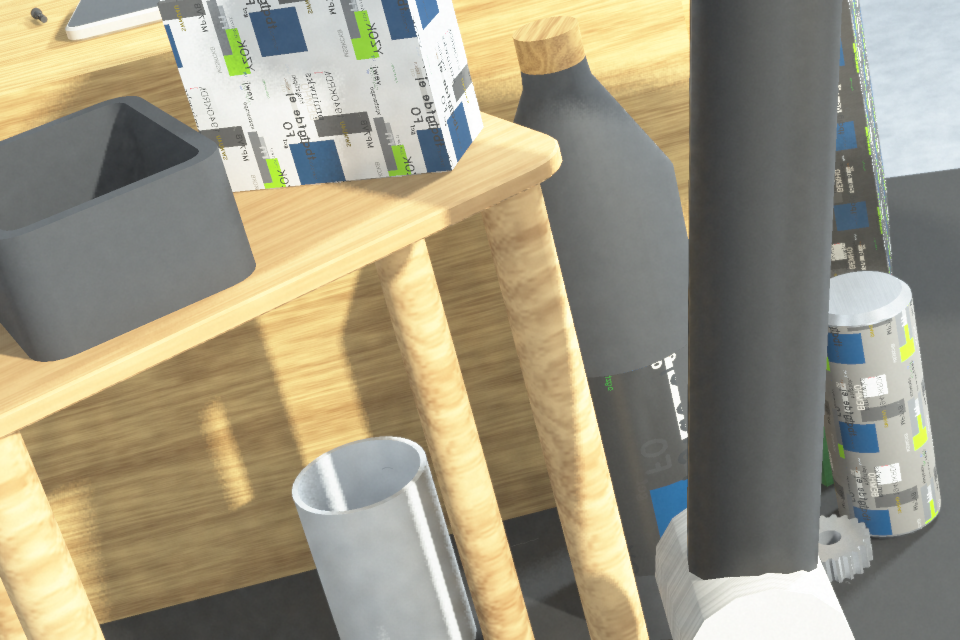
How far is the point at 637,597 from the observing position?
30.30 inches

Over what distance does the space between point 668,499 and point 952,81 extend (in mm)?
2474

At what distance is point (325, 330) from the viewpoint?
962mm

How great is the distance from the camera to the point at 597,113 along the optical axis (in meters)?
0.795

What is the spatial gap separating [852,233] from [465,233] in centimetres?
27.4

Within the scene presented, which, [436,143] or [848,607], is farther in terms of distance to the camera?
[848,607]

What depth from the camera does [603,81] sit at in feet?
3.007

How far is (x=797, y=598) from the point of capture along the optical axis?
0.601 meters

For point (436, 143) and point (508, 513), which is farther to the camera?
point (508, 513)

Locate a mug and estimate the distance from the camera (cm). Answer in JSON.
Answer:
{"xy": [383, 543], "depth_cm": 87.1}

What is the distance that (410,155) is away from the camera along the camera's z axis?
68.8cm

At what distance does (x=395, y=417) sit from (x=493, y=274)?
0.101 m

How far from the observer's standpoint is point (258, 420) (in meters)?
0.981

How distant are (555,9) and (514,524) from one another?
0.300 metres

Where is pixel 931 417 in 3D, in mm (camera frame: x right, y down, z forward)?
(258, 56, 1015)

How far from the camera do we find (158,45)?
0.902m

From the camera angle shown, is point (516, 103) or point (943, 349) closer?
point (516, 103)

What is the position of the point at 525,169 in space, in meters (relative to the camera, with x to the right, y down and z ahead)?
(0.017, -0.057, 0.671)

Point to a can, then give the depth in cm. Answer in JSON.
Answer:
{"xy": [878, 407], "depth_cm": 88.4}
